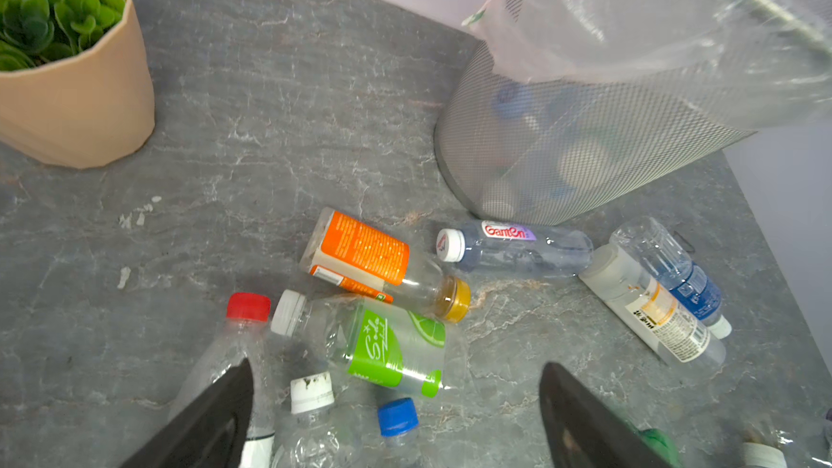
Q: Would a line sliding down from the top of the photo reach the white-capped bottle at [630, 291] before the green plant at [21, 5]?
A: no
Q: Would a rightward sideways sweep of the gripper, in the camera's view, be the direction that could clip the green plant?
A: no
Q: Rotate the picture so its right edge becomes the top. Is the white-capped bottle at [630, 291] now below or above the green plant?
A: above
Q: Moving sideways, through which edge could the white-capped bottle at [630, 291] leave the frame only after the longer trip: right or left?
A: left
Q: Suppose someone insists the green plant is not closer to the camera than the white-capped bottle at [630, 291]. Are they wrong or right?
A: wrong
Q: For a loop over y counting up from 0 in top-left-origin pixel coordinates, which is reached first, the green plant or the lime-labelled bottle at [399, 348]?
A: the green plant
